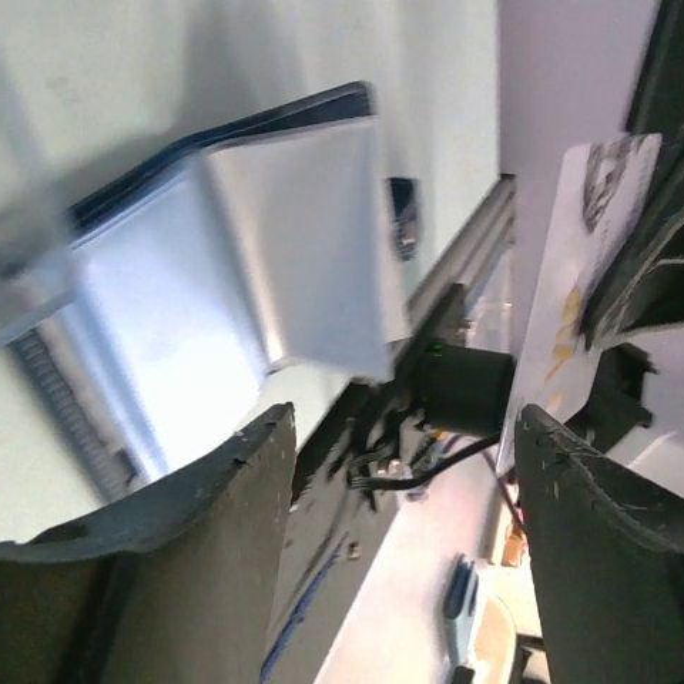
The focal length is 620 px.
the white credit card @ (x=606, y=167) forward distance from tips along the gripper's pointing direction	4 cm.
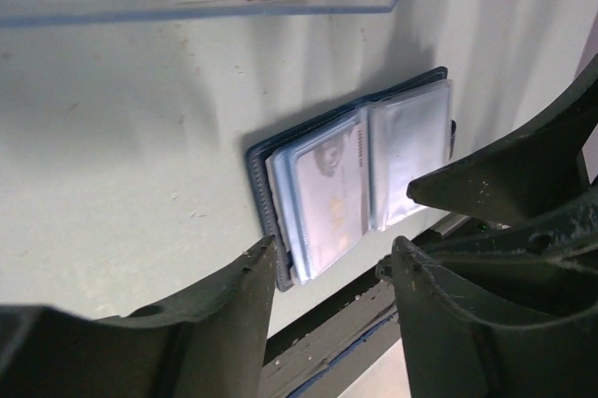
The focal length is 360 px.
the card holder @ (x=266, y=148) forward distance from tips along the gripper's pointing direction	5 cm.
